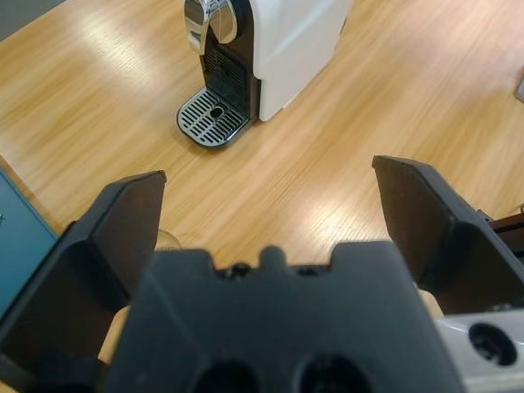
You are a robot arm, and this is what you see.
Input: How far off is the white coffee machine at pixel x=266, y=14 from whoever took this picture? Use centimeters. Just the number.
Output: 23.7
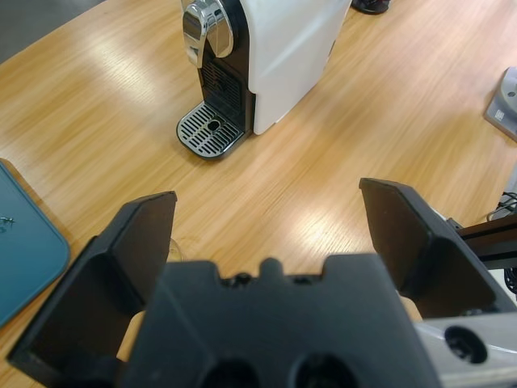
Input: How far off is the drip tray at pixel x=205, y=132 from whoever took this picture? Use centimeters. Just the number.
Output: 35.4
